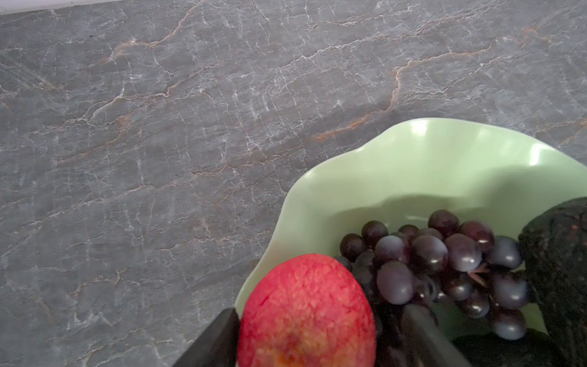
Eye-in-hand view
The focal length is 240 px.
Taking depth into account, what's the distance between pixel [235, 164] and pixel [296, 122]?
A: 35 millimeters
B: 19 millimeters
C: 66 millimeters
C
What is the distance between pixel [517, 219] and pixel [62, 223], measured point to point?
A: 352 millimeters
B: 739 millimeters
A
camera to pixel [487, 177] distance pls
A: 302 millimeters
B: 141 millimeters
B
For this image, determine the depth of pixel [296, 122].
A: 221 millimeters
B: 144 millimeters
A
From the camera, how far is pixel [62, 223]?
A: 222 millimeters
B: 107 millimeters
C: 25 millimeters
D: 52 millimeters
A
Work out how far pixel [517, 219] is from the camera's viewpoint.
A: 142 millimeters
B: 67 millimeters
A
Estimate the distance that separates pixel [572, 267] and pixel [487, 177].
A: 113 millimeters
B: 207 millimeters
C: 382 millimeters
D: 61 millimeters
D
